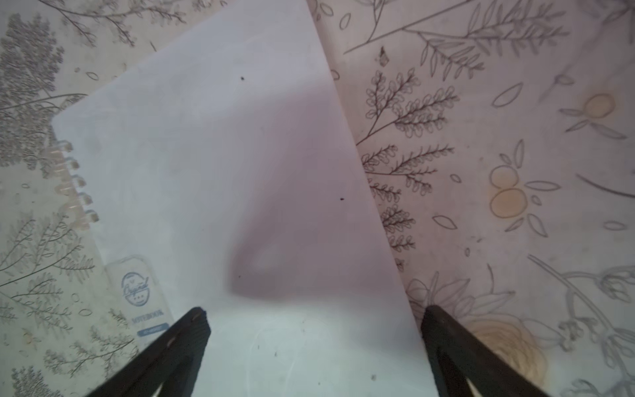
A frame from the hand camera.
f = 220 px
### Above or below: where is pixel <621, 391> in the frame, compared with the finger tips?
Pixel <621, 391> appears below the finger tips in the frame.

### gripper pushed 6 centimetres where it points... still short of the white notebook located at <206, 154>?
No.

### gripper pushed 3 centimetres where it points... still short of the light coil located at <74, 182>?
Yes.

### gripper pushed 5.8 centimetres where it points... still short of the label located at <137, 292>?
No.

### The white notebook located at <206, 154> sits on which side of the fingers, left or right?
Should be left.

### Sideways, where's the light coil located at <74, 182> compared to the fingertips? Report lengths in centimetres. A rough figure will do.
15 centimetres to the left, more or less.

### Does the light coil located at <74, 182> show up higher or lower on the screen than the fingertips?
The light coil located at <74, 182> is higher in the photo.

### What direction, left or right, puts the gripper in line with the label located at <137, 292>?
From what I can see, left.

